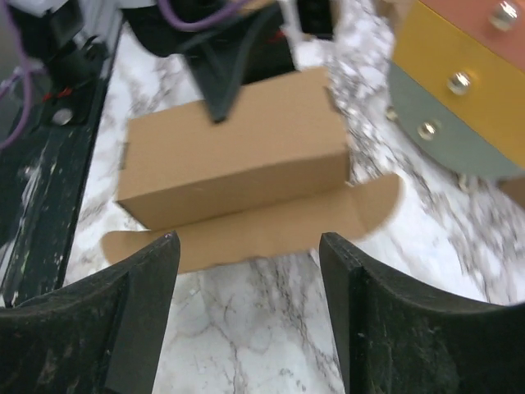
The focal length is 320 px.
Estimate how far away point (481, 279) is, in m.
0.38
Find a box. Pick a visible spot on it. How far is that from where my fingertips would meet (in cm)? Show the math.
Where the fingertips would meet: at (249, 238), depth ≈ 14.9 cm
Box: at (192, 170), depth ≈ 24.3 cm
Forward = object depth - fingertip depth = 24.3 - 14.9 = 9.4 cm
Right of the fingertips ≈ -4.7 cm
Down from the fingertips ≈ -3.9 cm
Distance = sqrt(forward^2 + right^2 + down^2) = sqrt(9.4^2 + (-4.7)^2 + (-3.9)^2) = 11.2 cm
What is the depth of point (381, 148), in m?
0.48
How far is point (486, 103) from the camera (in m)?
0.34
